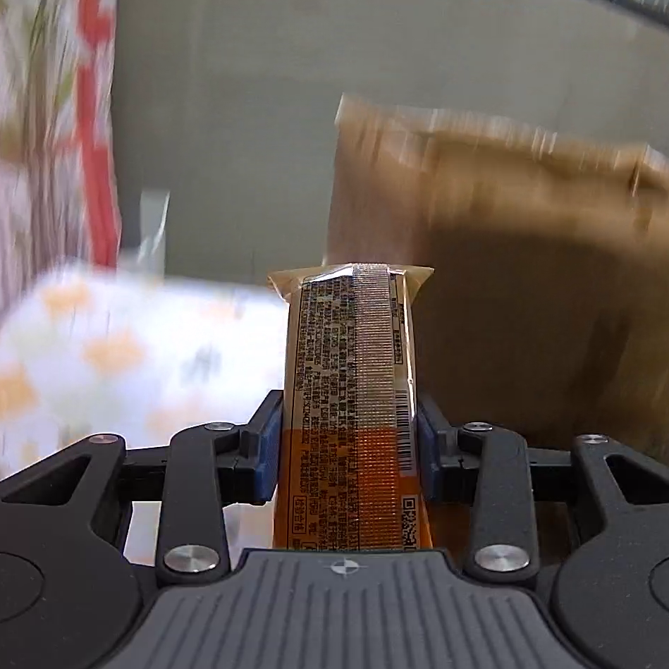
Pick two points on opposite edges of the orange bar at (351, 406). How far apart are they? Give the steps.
True size ~ 3.1 cm
Edges: (284, 406), (415, 406)
Size in pixels = 415 - 284 = 131 px
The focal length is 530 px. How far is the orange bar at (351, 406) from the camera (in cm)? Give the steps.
Depth = focal length * true size / size in pixels = 530 * 3.1 / 131 = 12.5 cm
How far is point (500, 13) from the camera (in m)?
1.36
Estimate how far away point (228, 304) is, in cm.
54.0
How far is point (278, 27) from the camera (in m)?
1.30
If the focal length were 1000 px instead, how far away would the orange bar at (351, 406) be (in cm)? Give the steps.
Depth = focal length * true size / size in pixels = 1000 * 3.1 / 131 = 23.7 cm
